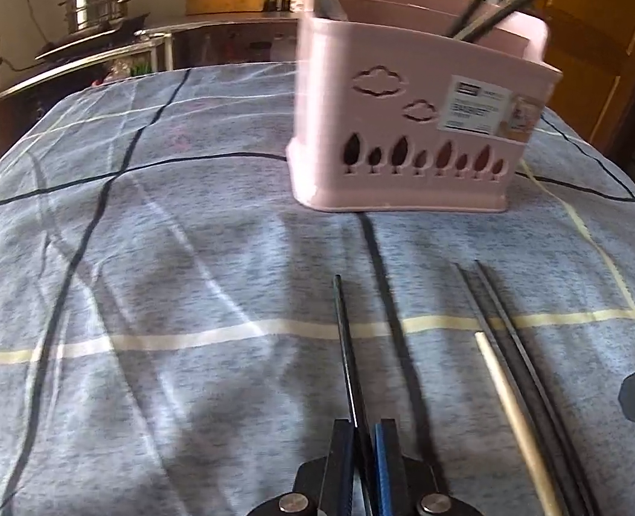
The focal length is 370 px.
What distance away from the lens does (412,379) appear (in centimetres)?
13.5

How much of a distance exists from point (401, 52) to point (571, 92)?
1.615m

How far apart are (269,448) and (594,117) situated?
1.911 meters

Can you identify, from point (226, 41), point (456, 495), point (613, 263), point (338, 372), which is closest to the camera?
point (456, 495)

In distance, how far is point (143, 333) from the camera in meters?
0.143

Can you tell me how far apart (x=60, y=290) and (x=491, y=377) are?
212 mm

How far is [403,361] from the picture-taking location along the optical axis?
14.1 cm

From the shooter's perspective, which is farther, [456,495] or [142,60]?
[142,60]

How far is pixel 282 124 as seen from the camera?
0.984ft

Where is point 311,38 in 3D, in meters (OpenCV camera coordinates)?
(-0.007, -0.113, 0.166)

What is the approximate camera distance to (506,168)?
216 millimetres

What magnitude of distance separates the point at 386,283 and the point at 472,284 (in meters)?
0.046

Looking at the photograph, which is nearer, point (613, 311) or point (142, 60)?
point (613, 311)

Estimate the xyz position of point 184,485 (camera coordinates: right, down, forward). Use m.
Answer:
(-0.047, 0.071, 0.100)

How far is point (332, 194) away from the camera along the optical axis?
215mm

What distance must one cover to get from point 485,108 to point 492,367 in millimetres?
143

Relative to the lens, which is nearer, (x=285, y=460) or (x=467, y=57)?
(x=285, y=460)

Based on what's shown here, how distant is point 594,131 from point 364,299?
186.7cm

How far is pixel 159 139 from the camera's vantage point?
0.279 m

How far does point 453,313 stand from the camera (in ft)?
0.526

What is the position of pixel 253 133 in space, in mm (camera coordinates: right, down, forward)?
(-53, -101, 284)

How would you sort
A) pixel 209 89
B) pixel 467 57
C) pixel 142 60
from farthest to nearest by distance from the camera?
1. pixel 142 60
2. pixel 209 89
3. pixel 467 57

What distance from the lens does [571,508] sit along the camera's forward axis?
9.2cm
